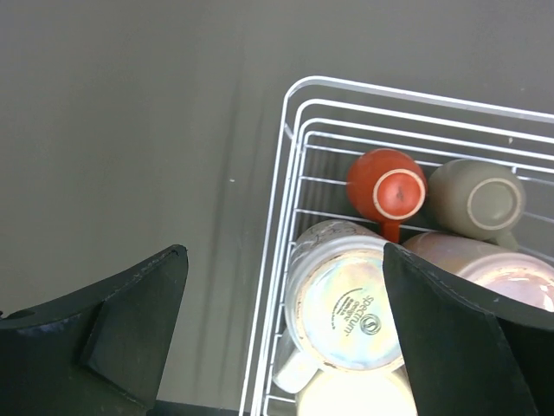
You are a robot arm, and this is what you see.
**Question:** I wonder if the surface at [148, 312] is further away from the camera than the speckled mug at pixel [346, 308].
**Answer:** no

**Question:** I wonder if the surface at [387, 360] is further away from the camera than the surface at [259, 102].
**Answer:** no

**Question:** I wonder if the surface at [324, 313] is further away from the camera than the surface at [57, 71].
**Answer:** no

**Question:** What's the depth to the surface at [268, 258] in cm? Tell me briefly.
**Answer:** 33 cm from the camera.

